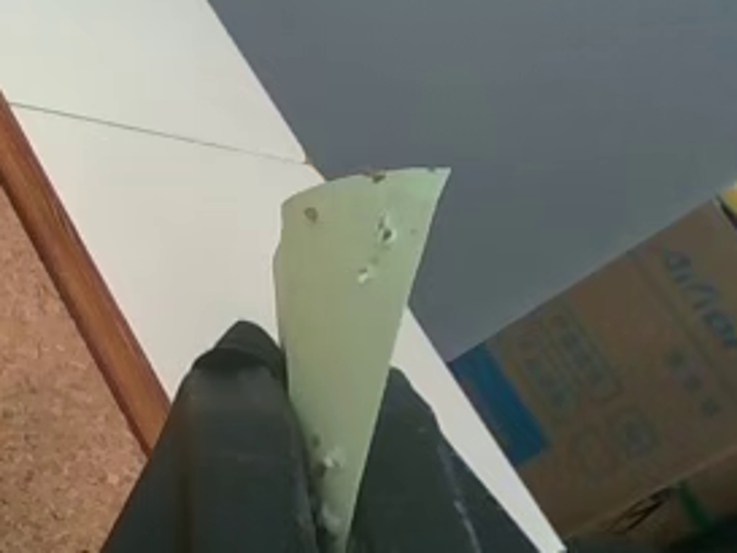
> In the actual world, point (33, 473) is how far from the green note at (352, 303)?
Roughly 14.2 cm.
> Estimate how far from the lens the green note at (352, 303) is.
Roughly 7.9 cm.
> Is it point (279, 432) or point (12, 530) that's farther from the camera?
Point (12, 530).
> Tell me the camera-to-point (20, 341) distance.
Roughly 22.4 cm.
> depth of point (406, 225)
Roughly 7.8 cm.
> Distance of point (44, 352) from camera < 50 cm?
Yes.
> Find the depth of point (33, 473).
Roughly 20.1 cm.
